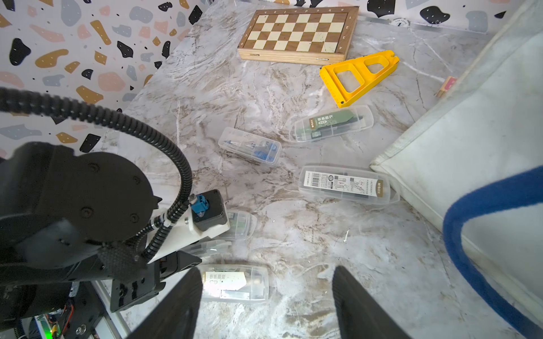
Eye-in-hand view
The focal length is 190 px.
Along the gripper's pointing direction, the barcode-labelled case @ 344,185 lies ahead of the fingertips by 17.9 cm.
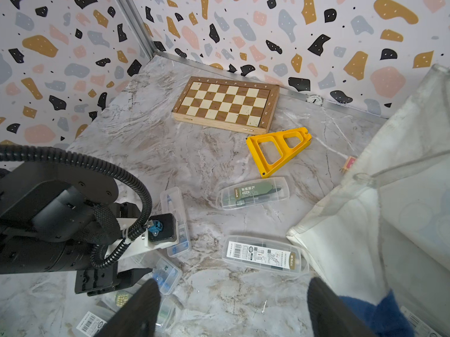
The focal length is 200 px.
Along the gripper's pointing direction, the bag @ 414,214 lies ahead of the fingertips by 17.0 cm.
